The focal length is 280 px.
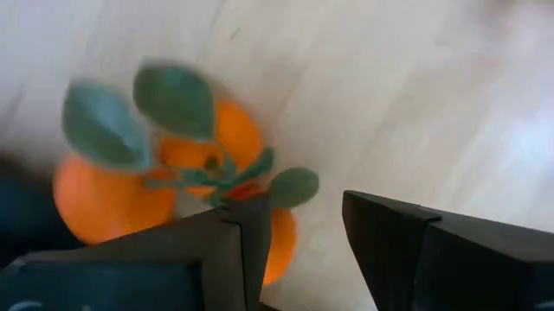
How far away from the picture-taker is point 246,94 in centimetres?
12.8

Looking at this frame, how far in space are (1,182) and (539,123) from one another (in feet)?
0.814

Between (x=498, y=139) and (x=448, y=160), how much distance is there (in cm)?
2.6

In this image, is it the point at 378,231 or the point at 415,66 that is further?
the point at 415,66

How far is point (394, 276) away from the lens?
0.240 ft

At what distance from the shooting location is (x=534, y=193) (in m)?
0.143

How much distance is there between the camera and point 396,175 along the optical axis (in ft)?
0.454

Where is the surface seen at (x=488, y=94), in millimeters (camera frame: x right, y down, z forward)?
(99, -29, 131)

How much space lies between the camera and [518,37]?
126 millimetres

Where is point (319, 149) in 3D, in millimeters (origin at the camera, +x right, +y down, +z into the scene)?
(19, -3, 134)

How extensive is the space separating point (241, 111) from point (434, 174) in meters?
0.099

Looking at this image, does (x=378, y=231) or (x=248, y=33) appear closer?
(x=378, y=231)

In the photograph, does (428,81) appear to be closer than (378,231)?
No

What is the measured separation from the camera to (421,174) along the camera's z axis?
0.138 m

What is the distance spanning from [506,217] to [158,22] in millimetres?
195

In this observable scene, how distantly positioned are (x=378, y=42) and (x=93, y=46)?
12.5 cm

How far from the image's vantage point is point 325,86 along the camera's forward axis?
0.128 m

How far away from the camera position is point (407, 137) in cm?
13.4

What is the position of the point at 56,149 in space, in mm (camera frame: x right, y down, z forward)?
(-105, -4, 130)

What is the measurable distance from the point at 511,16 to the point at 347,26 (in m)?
0.074

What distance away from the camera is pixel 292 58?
125mm
